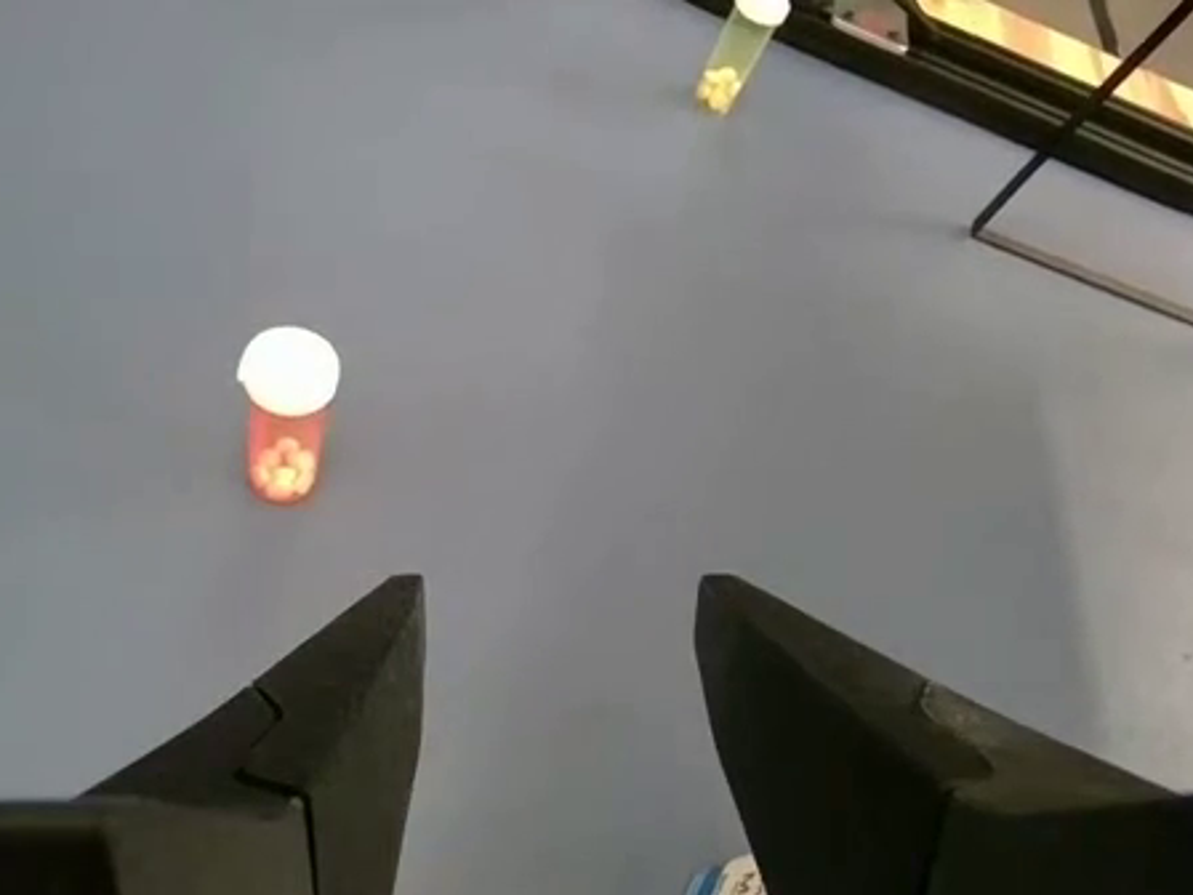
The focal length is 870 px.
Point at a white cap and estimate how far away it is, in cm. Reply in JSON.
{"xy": [288, 360], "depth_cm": 24.4}
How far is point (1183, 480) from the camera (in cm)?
41.1
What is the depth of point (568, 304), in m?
0.372
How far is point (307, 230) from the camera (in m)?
0.358
